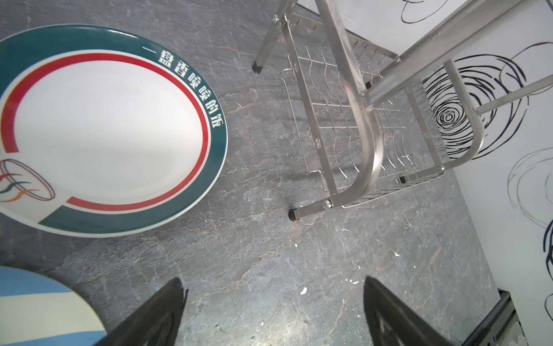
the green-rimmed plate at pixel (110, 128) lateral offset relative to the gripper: 6 inches to the left.
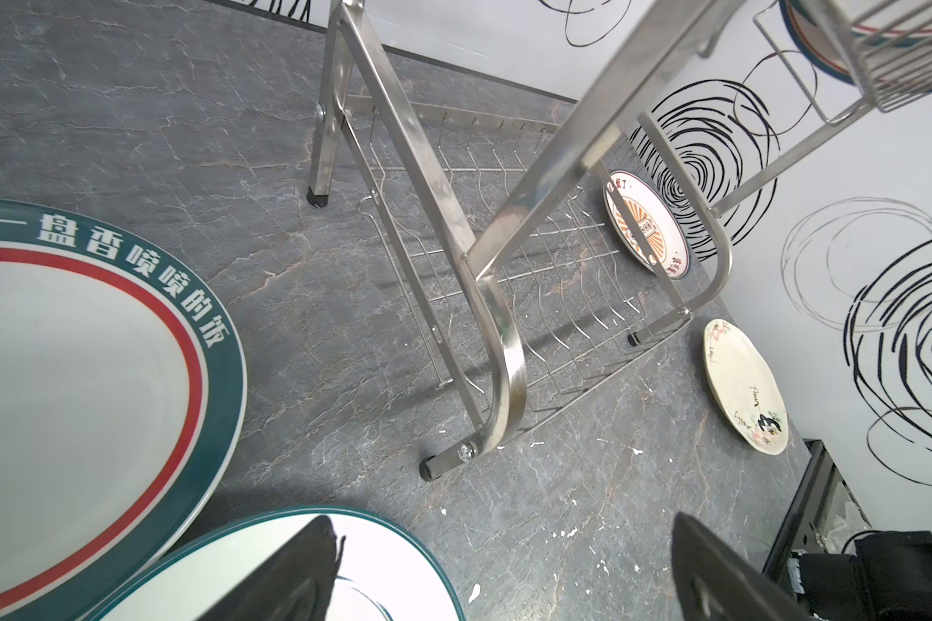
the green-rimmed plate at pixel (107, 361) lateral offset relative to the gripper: 8 inches to the left.
